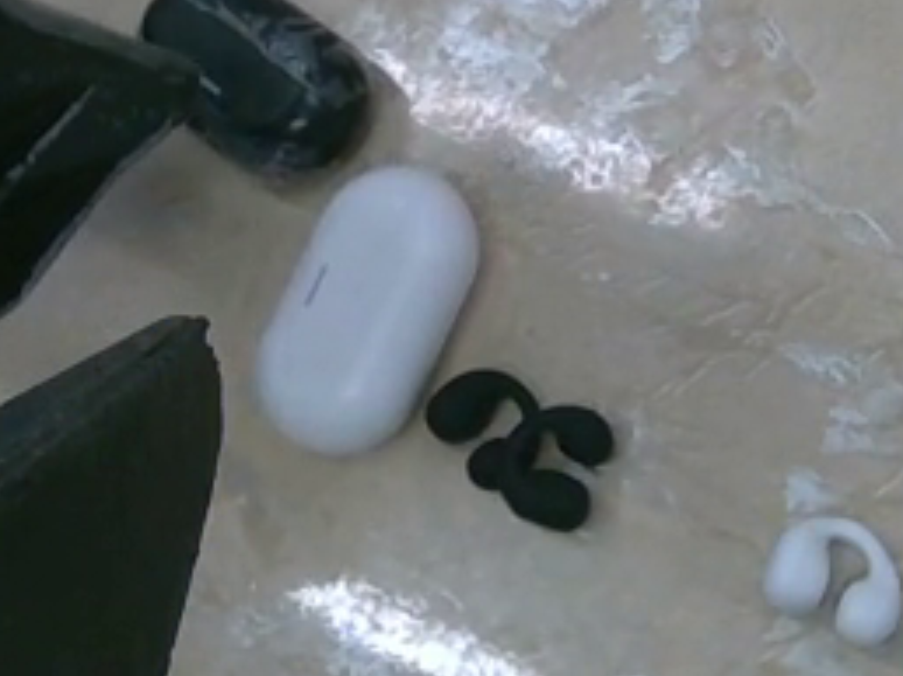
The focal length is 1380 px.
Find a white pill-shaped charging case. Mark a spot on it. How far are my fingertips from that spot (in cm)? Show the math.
Where the fingertips would meet: pixel (606, 344), depth ≈ 14.9 cm
White pill-shaped charging case: pixel (376, 288), depth ≈ 30.2 cm
Ahead = object depth - fingertip depth = 30.2 - 14.9 = 15.3 cm
Right of the fingertips ≈ -5.2 cm
Down from the fingertips ≈ 0.6 cm
Total distance = sqrt(ahead^2 + right^2 + down^2) = sqrt(15.3^2 + (-5.2)^2 + 0.6^2) = 16.2 cm
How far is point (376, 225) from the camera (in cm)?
30.8
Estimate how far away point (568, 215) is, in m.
0.320
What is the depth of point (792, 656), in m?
0.282
